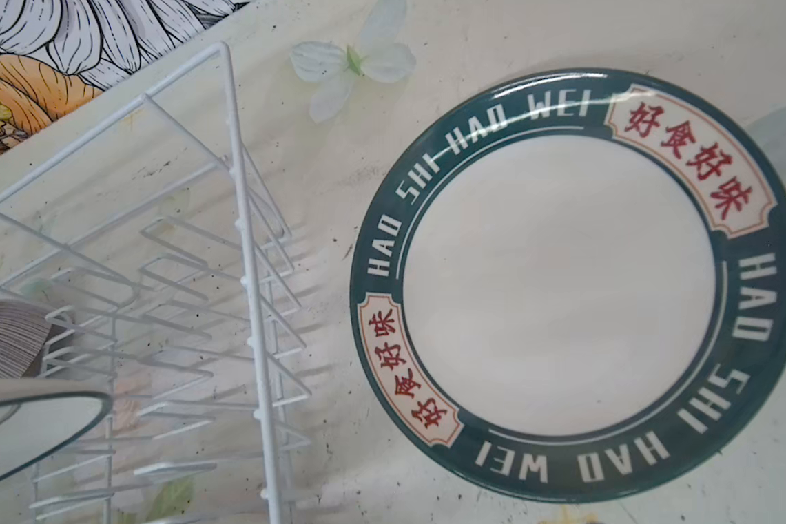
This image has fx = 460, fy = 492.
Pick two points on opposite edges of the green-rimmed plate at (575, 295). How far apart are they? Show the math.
Real span ≈ 19.5 cm
Edges: (511, 82), (643, 489)
Apparent span = √((643 − 511)² + (489 − 82)²) = 428 px
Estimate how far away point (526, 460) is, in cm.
20.7
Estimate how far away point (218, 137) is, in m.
0.40
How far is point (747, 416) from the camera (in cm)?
17.1
